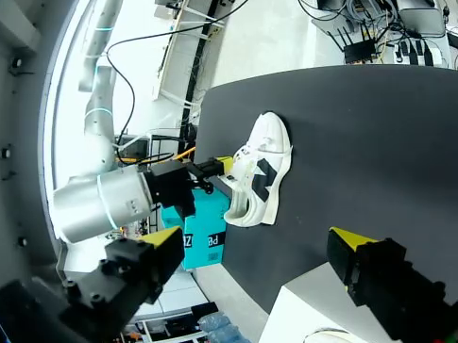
### Say the depth of the shoe.
A: 20cm B: 30cm C: 45cm
C: 45cm

### Give me the width of the shoe, please.
A: 41cm B: 12cm C: 22cm
B: 12cm

### Quick question, how long is the shoe?
A: 29cm B: 55cm
A: 29cm

### What's the depth of the shoebox in this frame?
A: 22cm B: 39cm C: 13cm D: 7cm
A: 22cm

